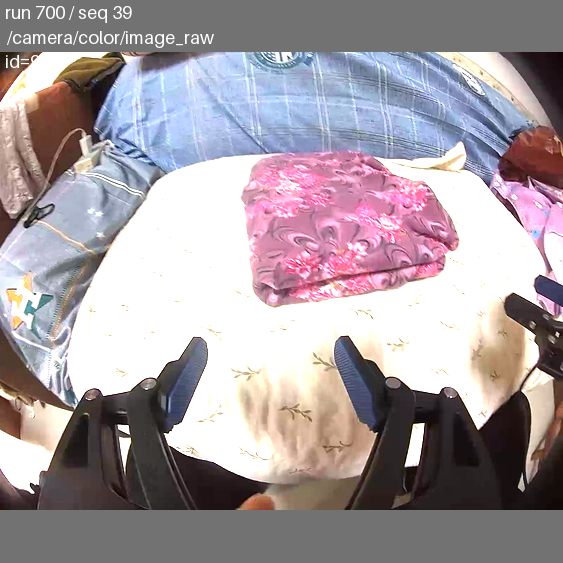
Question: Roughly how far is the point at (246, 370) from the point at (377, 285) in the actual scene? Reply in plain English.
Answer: About 0.139 m apart.

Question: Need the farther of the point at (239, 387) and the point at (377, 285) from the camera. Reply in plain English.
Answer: The point at (377, 285) is the more distant one.

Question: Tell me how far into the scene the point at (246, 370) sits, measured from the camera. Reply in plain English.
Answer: 0.167 m from the camera.

